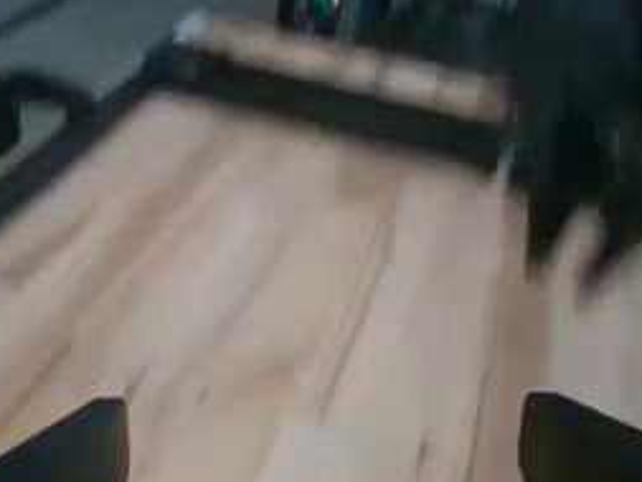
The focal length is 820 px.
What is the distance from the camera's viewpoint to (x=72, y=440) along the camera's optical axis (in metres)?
0.086

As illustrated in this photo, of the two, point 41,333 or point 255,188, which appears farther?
point 255,188

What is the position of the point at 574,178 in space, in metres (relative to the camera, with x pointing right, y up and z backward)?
(0.116, 0.028, -0.391)

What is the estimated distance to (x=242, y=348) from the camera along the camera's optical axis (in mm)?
472

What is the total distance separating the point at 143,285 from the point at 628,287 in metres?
0.332

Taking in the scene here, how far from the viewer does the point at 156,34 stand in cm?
307.9

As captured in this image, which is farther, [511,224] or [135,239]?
[511,224]

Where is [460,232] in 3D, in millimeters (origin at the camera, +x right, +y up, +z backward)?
(100, 6, -610)

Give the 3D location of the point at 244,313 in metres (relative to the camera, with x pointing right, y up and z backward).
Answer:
(-0.047, -0.044, -0.498)

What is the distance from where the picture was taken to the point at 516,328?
527mm

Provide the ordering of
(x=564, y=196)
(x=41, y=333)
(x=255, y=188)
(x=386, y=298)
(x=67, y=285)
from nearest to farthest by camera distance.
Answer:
(x=564, y=196)
(x=41, y=333)
(x=67, y=285)
(x=386, y=298)
(x=255, y=188)

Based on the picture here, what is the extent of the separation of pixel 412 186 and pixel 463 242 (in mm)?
78

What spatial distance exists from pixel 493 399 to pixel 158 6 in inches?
122.21

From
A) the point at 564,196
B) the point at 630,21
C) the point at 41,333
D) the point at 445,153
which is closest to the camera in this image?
the point at 630,21

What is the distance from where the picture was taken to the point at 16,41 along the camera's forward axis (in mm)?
2855

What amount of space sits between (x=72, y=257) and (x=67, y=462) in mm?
459

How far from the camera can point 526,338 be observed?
51.8 centimetres

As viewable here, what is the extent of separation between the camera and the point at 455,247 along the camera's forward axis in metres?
0.593

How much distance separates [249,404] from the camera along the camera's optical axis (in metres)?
0.436

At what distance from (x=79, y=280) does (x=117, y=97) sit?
0.230 m

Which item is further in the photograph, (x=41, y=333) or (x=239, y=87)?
(x=239, y=87)

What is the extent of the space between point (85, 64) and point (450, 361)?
8.323 ft

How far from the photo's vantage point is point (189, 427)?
16.35 inches
